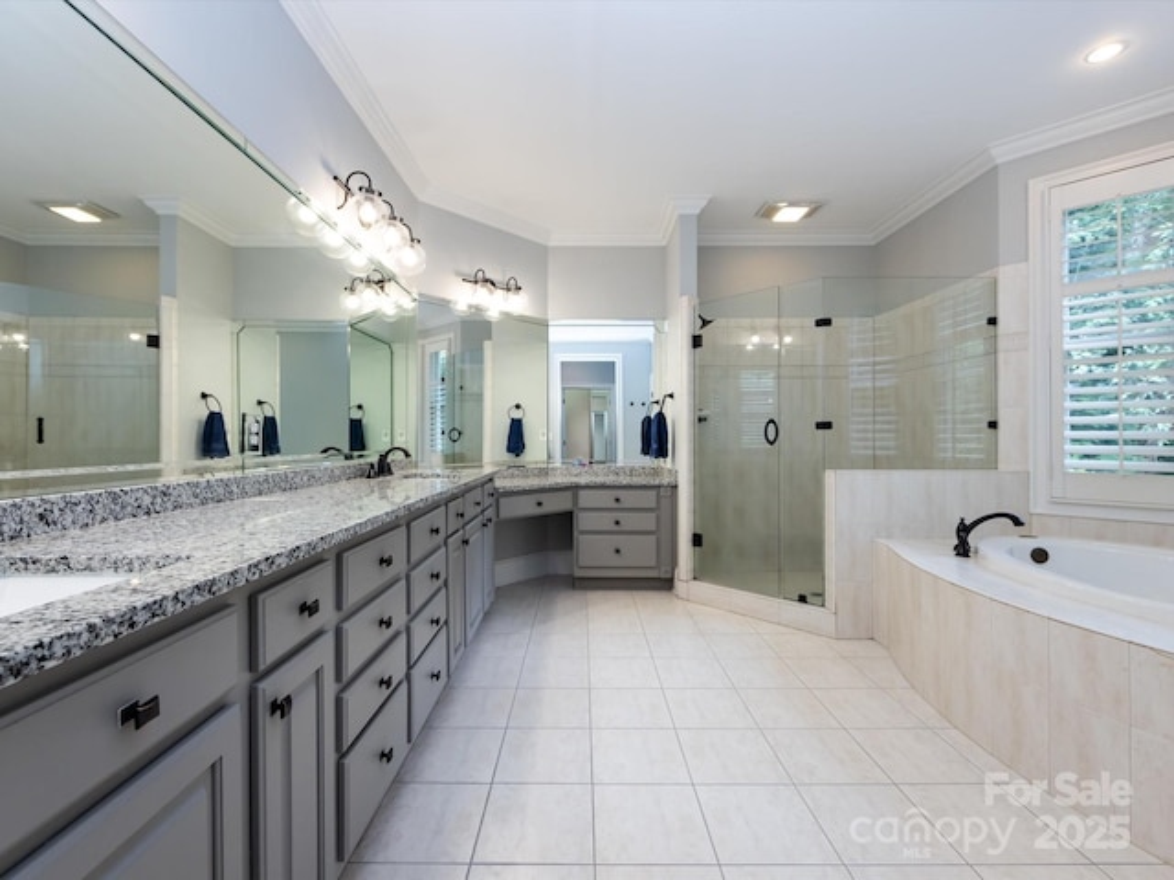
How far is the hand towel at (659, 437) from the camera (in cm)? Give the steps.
Endpoints: (660, 410), (659, 458)
Real size: about 33.7 cm
Apparent size = sqrt((660 - 659)^2 + (458 - 410)^2) = 48 px
Focal length: about 520 px
Depth = focal length * real size / apparent size = 520 * 33.7 / 48 = 365.1 cm
